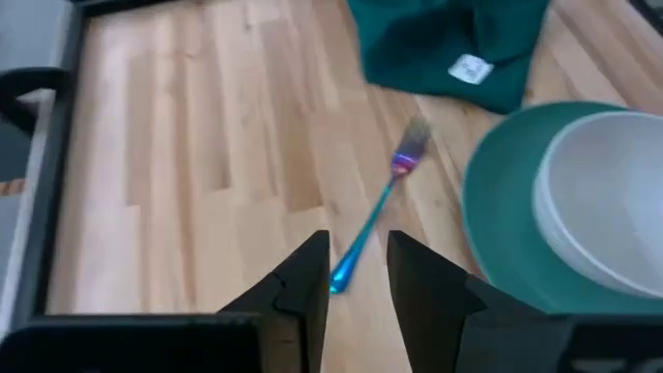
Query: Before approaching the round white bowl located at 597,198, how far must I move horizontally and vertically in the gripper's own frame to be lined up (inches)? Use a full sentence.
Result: The sideways and vertical offset from the gripper's axis to the round white bowl located at 597,198 is 9.1 inches to the right and 2.2 inches down.
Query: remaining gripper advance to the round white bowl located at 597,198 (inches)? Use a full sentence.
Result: The remaining forward travel before the fingers are even with the round white bowl located at 597,198 is 7.4 inches.
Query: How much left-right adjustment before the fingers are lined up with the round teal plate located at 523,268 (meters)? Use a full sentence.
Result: Lining my fingers up with the round teal plate located at 523,268 takes a sideways move of 0.161 meters to the right.
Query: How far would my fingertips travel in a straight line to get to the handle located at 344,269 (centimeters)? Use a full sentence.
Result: The distance from the fingertips to the handle located at 344,269 is 21.1 centimeters.
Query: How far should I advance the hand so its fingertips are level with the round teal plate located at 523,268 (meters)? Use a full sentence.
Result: The approach depth from the fingertips to the round teal plate located at 523,268 is about 0.163 meters.
